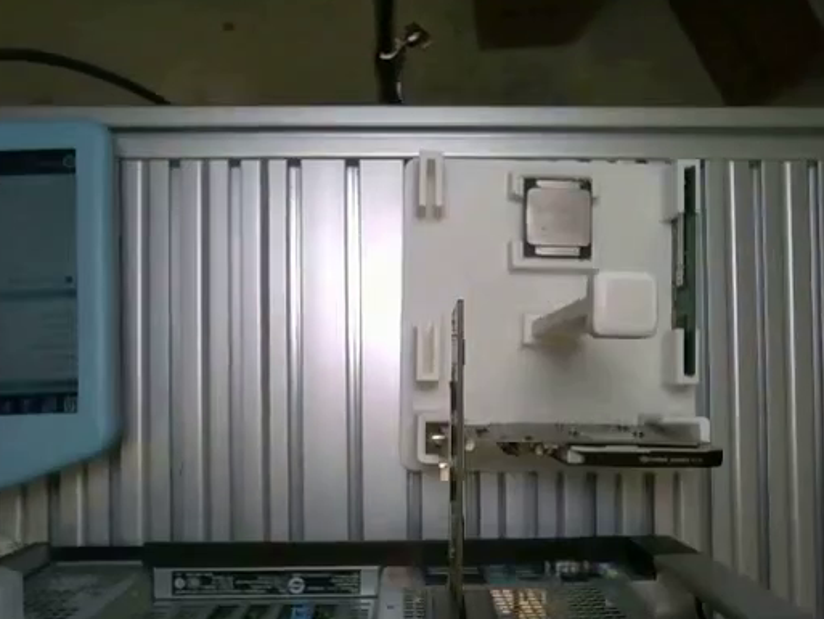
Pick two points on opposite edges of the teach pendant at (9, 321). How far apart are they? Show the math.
Physical size ≈ 22.3 cm
Opposite edges: (9, 122), (9, 484)
Size in the image = 484 - 122 = 362 px
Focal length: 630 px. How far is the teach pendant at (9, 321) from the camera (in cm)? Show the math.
Distance from the camera = focal length · physical size / size in the image = 630 · 22.3 / 362 = 38.8 cm
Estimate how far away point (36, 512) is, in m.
0.41
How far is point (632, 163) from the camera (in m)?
0.43
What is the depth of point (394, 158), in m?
0.43
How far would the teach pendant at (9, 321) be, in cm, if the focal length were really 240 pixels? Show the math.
Distance from the camera = focal length · physical size / size in the image = 240 · 22.3 / 362 = 14.8 cm
